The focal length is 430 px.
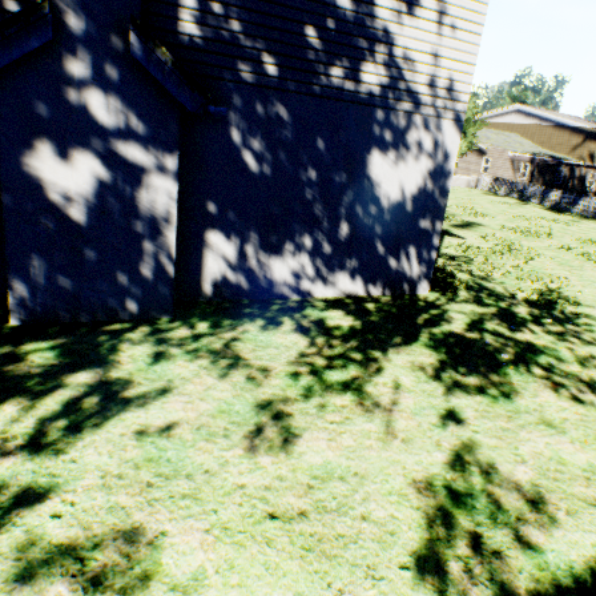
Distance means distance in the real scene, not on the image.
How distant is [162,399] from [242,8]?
532 cm

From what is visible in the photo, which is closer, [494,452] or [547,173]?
[494,452]

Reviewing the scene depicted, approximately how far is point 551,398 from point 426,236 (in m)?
3.80

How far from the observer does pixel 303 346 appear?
20.6 ft

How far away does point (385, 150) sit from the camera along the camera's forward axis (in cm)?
728

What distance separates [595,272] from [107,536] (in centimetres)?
1386

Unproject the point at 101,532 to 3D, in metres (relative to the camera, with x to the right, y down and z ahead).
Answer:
(-1.41, 1.68, 3.46)

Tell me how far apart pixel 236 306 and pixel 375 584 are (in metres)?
4.76

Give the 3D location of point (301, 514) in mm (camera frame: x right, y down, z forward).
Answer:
(46, 1736, 3714)

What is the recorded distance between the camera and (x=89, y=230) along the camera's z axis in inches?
231

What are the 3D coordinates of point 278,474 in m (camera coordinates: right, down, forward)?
(-0.15, 1.56, 4.08)

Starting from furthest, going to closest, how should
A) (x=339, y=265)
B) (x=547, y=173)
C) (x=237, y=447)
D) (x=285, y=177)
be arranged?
1. (x=547, y=173)
2. (x=339, y=265)
3. (x=285, y=177)
4. (x=237, y=447)

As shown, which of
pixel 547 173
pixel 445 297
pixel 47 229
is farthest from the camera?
pixel 547 173

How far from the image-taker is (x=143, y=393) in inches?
196

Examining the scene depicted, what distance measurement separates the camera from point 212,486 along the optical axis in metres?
3.91

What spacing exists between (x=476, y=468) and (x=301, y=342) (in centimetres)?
289

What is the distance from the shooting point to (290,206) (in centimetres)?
718

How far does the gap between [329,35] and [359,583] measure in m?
6.80

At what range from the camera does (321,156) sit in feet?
22.9

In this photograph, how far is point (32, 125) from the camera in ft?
17.0

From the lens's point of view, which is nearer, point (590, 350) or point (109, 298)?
point (109, 298)

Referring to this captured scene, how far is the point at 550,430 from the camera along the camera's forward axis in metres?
4.99

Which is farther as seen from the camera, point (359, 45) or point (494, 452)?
point (359, 45)
